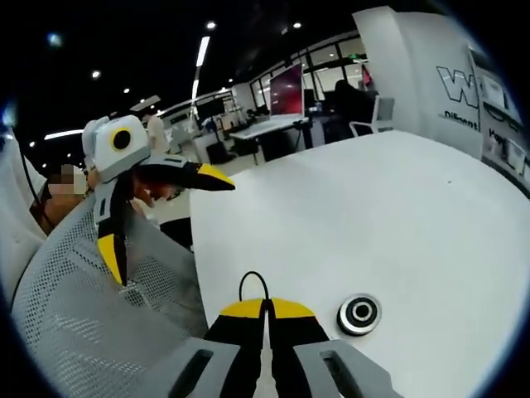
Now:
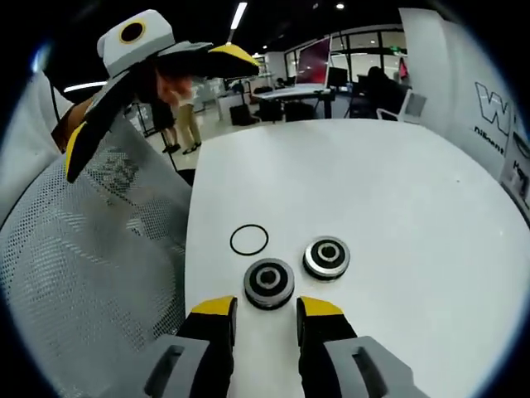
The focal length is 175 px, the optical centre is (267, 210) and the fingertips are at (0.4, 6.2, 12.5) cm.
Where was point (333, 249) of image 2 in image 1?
[366, 308]
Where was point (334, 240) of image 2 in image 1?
[364, 296]
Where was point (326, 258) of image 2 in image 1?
[361, 318]
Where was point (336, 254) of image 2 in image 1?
[369, 311]
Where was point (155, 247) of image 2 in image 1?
[165, 319]
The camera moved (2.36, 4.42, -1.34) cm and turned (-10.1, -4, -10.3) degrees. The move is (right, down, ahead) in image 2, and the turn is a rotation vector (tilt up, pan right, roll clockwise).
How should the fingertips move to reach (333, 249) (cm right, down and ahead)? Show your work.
Same point in image 1: (366, 308)
Lens distortion: too large to triangulate
Depth by eye ≈ 14.5 cm
Right of the camera ≈ 5.9 cm
Down from the camera ≈ 3.5 cm
From the fingertips = (right, down, depth) - fingertips = (5.9, 3.5, 14.5) - (0.4, 6.2, 12.5) = (5.5, -2.7, 2.0) cm
Would closing now pinch that exact spot? no
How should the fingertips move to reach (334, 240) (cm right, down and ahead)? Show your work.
Same point in image 1: (364, 296)
Lens distortion: too large to triangulate
Depth by eye ≈ 15.5 cm
Right of the camera ≈ 6.4 cm
Down from the camera ≈ 2.7 cm
From the fingertips = (right, down, depth) - fingertips = (6.4, 2.7, 15.5) - (0.4, 6.2, 12.5) = (6.0, -3.5, 3.0) cm
Would closing now pinch that exact spot? no
